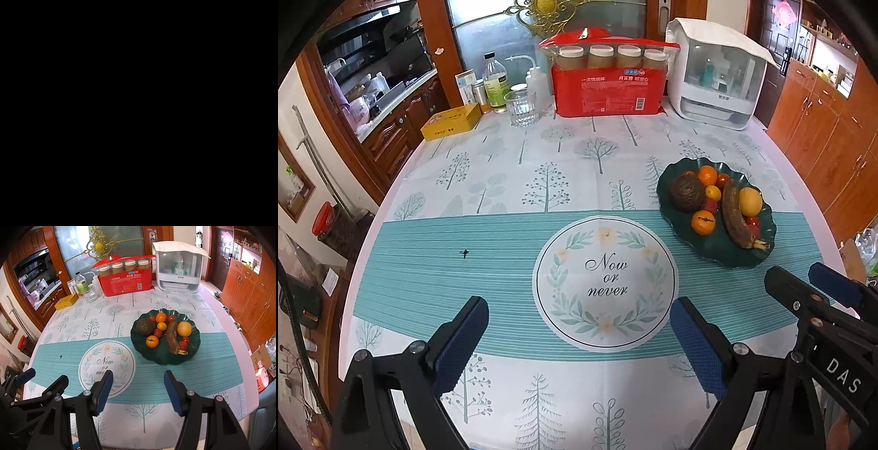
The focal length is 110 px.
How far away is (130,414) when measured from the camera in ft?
0.77

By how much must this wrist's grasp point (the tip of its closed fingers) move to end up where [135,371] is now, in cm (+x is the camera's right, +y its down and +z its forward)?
(-0.9, 4.2, 17.7)

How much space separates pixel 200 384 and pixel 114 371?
26.5 cm

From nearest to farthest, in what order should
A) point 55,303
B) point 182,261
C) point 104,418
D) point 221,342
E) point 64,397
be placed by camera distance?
1. point 104,418
2. point 64,397
3. point 221,342
4. point 182,261
5. point 55,303

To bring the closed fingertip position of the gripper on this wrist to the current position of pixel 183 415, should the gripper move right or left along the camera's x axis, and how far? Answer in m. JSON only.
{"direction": "right", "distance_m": 0.033}

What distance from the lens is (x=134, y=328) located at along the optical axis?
1.210 ft

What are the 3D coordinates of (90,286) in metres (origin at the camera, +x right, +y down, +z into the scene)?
(-0.317, -0.392, 0.580)

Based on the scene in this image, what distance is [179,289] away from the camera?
0.52 m

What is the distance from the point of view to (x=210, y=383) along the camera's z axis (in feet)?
0.82

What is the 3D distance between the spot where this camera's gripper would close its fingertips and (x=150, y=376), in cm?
17.5

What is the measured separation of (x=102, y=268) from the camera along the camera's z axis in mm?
406

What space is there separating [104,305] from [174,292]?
1.326ft

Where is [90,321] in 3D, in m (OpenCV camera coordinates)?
(-0.228, -0.108, 0.457)

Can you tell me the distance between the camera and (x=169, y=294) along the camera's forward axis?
0.52 metres

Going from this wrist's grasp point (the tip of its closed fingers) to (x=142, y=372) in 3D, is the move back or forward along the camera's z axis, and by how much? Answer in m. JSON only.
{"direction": "forward", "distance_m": 0.172}

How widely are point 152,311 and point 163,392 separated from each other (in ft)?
0.99

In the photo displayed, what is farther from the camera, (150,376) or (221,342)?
(221,342)

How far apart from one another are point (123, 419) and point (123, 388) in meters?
0.09

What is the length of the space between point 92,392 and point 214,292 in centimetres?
291.3

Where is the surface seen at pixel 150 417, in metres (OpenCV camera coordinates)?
(0.030, 0.191, 0.226)

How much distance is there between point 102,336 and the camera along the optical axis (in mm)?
396

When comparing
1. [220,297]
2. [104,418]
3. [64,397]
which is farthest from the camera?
[220,297]

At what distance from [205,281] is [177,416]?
3405 millimetres

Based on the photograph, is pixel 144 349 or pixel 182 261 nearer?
pixel 144 349

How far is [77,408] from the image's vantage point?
0.06m

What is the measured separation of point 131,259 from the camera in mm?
404

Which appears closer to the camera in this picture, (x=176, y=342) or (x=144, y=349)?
(x=176, y=342)
